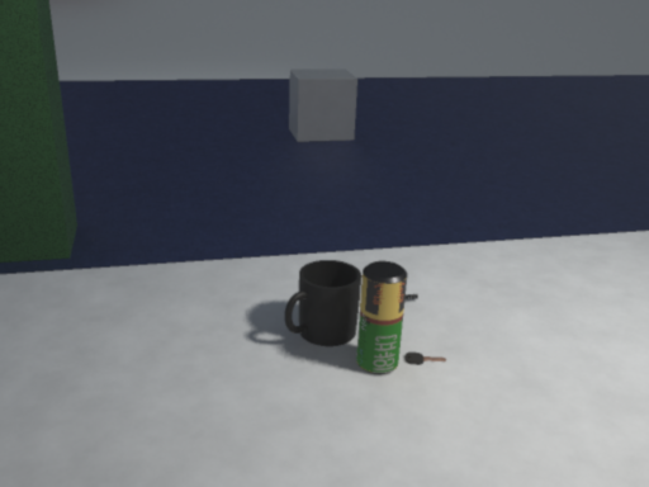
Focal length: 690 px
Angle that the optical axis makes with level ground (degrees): 25 degrees
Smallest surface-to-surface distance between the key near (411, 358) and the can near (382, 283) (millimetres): 11 mm
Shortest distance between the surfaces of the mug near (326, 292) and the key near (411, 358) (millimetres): 75 mm
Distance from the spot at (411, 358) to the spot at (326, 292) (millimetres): 138 mm
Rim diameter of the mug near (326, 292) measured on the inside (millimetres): 72 mm
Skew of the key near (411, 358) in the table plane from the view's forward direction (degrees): 89 degrees
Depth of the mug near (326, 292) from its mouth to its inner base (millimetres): 84 mm
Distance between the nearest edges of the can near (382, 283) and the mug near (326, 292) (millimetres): 29 mm
